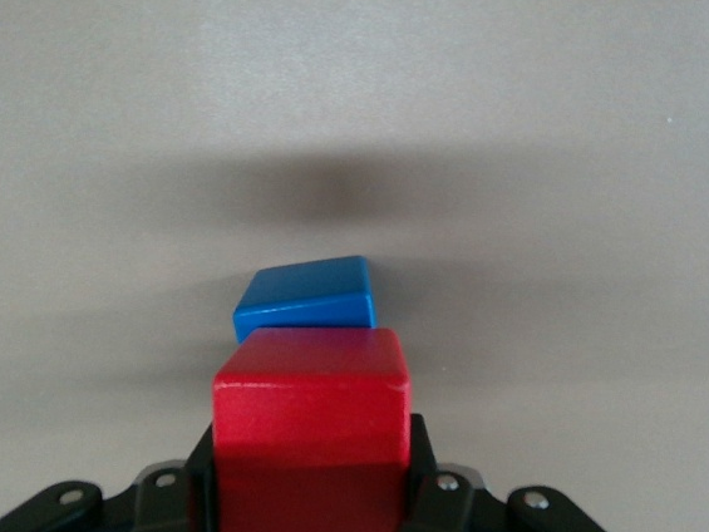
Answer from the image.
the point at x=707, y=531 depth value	0.261 m
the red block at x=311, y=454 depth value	0.124 m
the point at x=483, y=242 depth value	0.213 m
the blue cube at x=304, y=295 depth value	0.175 m
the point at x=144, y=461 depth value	0.240 m
